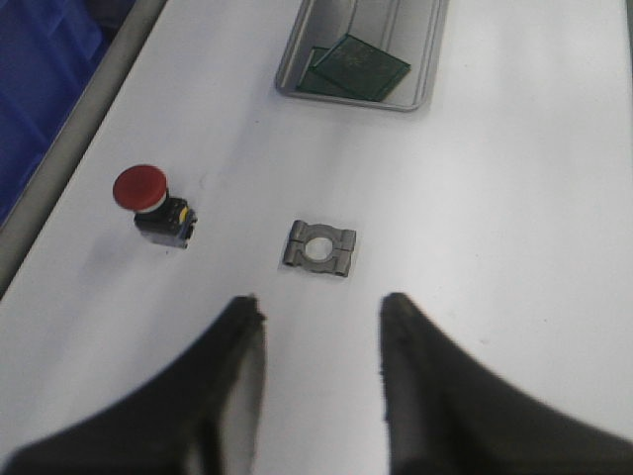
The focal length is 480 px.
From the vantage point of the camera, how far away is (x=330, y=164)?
0.436m

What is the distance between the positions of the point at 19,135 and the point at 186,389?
0.399 metres

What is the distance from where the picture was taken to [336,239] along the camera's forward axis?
1.274 feet

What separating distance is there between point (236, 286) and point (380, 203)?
0.453ft

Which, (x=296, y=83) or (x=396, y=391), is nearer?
(x=396, y=391)

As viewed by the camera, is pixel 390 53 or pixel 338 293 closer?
pixel 338 293

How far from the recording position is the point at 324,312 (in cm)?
37.2

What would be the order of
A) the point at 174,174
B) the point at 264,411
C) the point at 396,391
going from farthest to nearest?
the point at 174,174, the point at 264,411, the point at 396,391

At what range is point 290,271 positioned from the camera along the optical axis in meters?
0.390

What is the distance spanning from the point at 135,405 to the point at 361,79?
438mm

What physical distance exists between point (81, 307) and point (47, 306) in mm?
28

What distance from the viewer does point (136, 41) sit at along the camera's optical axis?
520 millimetres

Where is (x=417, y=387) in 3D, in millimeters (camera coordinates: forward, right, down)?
(86, 18, 30)

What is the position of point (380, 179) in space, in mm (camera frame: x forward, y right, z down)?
(424, 55, -32)

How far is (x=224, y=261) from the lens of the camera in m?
0.399

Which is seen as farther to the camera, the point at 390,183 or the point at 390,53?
the point at 390,53

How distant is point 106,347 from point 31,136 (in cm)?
19.0

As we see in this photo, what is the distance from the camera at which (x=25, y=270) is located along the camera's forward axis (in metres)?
0.411

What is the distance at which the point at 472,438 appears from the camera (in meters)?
0.063

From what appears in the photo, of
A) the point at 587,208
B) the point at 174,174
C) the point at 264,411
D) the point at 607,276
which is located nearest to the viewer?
the point at 264,411

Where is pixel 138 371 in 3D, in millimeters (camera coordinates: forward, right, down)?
(364, -133, 116)

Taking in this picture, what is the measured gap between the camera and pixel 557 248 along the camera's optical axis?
380 millimetres

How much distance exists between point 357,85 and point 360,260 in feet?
0.598
